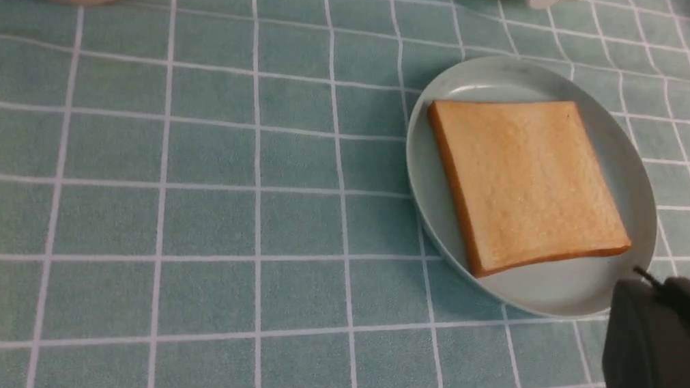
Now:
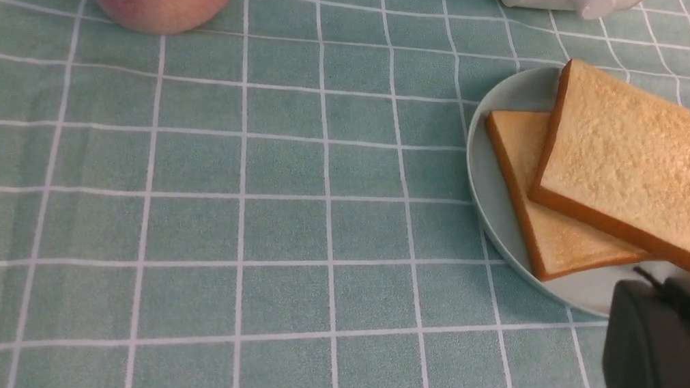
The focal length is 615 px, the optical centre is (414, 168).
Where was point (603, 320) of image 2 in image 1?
[537, 317]
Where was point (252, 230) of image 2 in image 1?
[174, 222]
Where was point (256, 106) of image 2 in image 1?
[181, 88]
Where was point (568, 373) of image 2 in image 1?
[500, 372]
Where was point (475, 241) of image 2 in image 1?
[411, 236]
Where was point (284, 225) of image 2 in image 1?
[209, 217]
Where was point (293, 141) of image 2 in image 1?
[223, 126]
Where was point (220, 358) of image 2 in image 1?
[134, 360]
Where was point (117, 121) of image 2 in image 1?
[23, 99]
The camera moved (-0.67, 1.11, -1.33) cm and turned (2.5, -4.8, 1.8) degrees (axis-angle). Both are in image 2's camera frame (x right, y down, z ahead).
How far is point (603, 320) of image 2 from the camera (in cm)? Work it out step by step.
In image 1: (537, 317)
Lens distortion: small
With the camera's turn undone = (537, 317) rotated by (-2.5, 4.8, -1.8) degrees = (599, 344)
Disparity in y = 344 - 320 = 24 px
Pixels from centre = 344 - 168 = 176 px
Depth = (focal length * move down - pixels from centre * move ahead) / disparity = (615 * 1.11 - 176 * (-1.33)) / 24 = (682.65 - (-234.08)) / 24 = 916.73 / 24 = 38.2 cm
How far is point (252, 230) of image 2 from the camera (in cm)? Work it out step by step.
In image 1: (174, 222)
Lens distortion: small
With the camera's turn undone = (174, 222) rotated by (-2.5, 4.8, -1.8) degrees = (233, 254)
Disparity in y = 254 - 230 = 24 px
Pixels from centre = 254 - 168 = 86 px
Depth = (focal length * move down - pixels from centre * move ahead) / disparity = (615 * 1.11 - 86 * (-1.33)) / 24 = (682.65 - (-114.38)) / 24 = 797.03 / 24 = 33.2 cm
